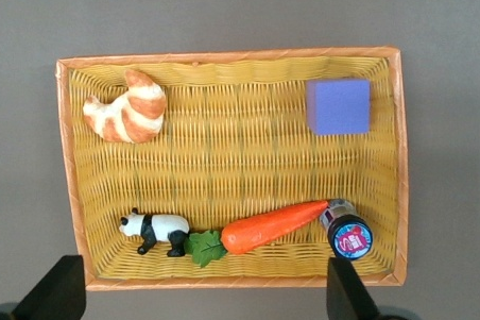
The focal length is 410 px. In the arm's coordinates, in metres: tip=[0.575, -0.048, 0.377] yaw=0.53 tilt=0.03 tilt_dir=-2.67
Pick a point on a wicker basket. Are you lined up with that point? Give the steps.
Wicker basket: pixel (236, 153)
Spot straight below the gripper: (232, 148)
Error right in the image ≈ 0.004 m
Error up in the image ≈ -0.007 m
Image right, in the arm's axes = (cos(yaw), sin(yaw)) = (cos(0.53), sin(0.53)) = (0.863, 0.506)
Image up, in the arm's axes = (-sin(yaw), cos(yaw)) = (-0.506, 0.863)
Move = error right × image right + error up × image up = 0.004 × (0.863, 0.506) + (-0.007) × (-0.506, 0.863) = (0.007, -0.004) m
Goal = tip + move = (0.575, -0.048) + (0.007, -0.004) = (0.582, -0.052) m
Distance to move = √(0.007² + (-0.004)²) = 0.008 m
Lined up (within 0.02 m)? 0.008 < 0.02, so yes
